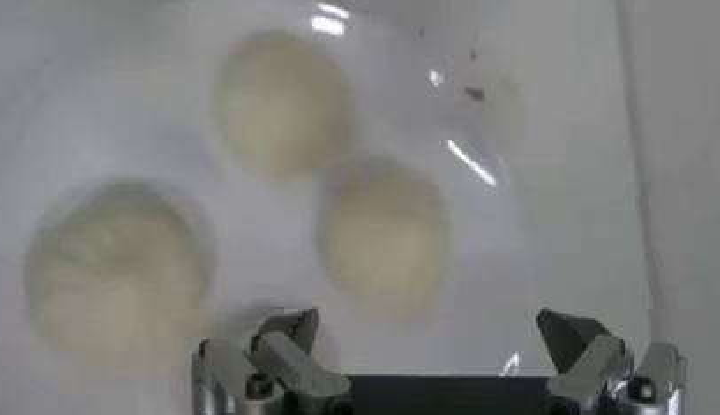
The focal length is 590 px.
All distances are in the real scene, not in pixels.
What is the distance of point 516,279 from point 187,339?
0.677ft

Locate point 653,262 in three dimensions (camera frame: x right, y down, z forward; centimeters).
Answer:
(22.8, 4.2, 43.7)

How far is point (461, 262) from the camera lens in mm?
374

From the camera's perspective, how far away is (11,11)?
0.319 meters

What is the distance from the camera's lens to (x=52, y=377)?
0.957 ft

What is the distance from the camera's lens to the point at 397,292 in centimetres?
35.8

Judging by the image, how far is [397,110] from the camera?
0.373 m

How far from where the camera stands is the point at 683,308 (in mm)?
432

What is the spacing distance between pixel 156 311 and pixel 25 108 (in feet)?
0.384

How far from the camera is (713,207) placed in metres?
0.416

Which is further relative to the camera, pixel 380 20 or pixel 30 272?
pixel 380 20

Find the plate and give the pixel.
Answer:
(115, 87)

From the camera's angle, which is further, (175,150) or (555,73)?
(555,73)

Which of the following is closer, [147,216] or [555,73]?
[147,216]

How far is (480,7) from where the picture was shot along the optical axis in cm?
42.3

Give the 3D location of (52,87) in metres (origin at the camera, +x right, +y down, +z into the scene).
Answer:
(-0.151, -0.059, 0.297)

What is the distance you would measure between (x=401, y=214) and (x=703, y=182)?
0.244 m

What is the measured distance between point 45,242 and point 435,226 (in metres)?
0.215
